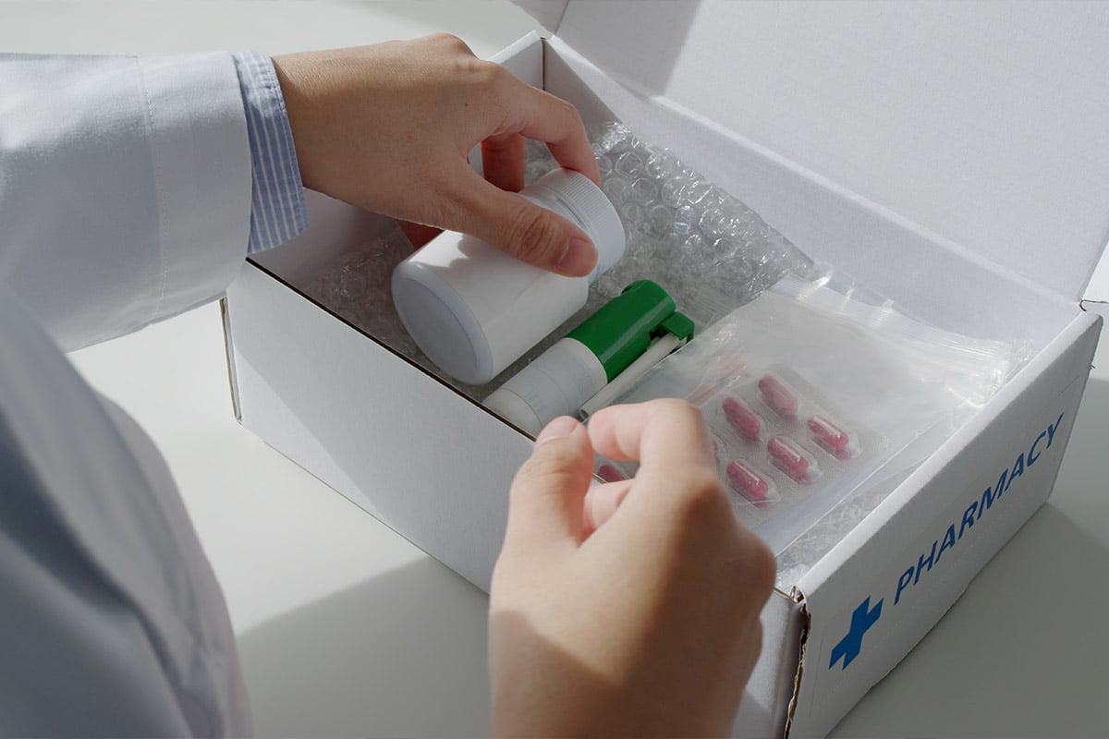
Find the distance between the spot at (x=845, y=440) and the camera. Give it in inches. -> The depth is 26.6 inches.
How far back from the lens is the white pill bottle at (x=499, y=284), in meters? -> 0.679 meters, roughly.
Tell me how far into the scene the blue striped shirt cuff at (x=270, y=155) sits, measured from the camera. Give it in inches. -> It's roughly 25.7 inches from the lens.
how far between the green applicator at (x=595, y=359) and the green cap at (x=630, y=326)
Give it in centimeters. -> About 2.5 centimeters apart.
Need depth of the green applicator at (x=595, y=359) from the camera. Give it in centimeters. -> Roughly 70.1 centimeters from the viewpoint.
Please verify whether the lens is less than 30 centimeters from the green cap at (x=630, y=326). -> No.
